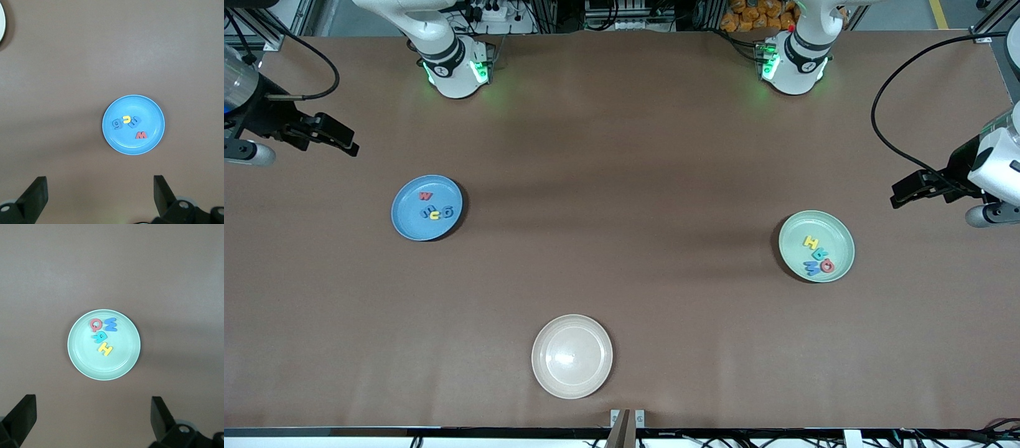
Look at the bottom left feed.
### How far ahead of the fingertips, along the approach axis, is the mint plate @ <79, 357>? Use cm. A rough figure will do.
39 centimetres

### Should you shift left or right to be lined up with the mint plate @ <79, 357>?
Left

